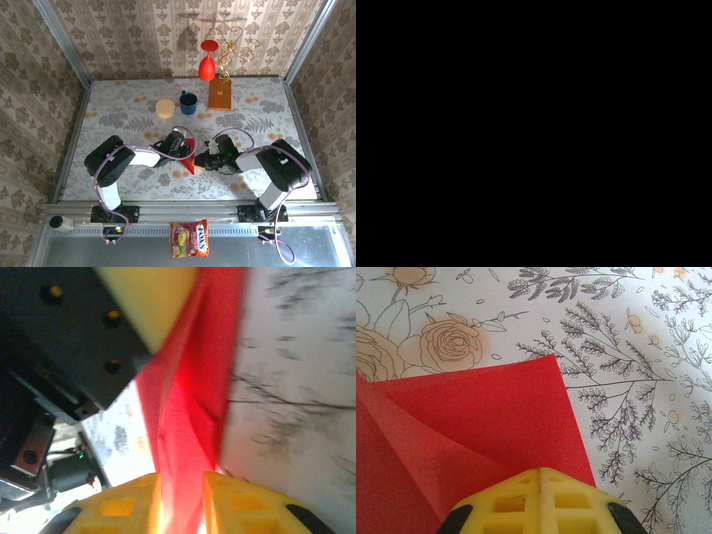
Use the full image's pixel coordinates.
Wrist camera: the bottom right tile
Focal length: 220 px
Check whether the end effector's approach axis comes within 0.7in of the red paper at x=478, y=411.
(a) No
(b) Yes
a

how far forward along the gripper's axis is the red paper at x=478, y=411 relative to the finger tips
0.5in

